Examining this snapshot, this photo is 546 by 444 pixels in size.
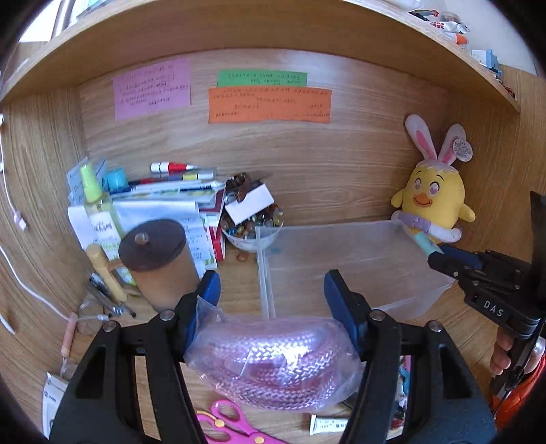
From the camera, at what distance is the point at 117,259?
218 mm

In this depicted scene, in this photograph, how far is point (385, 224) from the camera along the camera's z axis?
328 mm

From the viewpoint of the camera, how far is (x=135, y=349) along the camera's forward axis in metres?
0.062

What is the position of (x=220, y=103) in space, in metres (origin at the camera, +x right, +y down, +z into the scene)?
(-0.085, -0.191, 0.296)

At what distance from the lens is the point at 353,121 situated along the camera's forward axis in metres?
0.343

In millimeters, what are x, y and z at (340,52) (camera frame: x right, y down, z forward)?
(113, -285, 258)

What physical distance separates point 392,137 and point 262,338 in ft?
1.475

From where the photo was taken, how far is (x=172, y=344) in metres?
0.066

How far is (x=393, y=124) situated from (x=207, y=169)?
0.380 m

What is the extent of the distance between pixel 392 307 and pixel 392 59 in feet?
1.334

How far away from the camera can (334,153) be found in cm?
37.7

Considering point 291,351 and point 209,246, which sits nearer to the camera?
point 291,351

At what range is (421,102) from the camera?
0.321 m

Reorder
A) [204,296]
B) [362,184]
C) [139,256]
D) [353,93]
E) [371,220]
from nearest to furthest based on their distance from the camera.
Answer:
1. [204,296]
2. [139,256]
3. [353,93]
4. [362,184]
5. [371,220]

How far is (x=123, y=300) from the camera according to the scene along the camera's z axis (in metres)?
0.256

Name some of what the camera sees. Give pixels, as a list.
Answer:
- bagged pink rope [273, 362]

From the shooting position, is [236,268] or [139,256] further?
[236,268]

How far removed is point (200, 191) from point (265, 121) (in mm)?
167
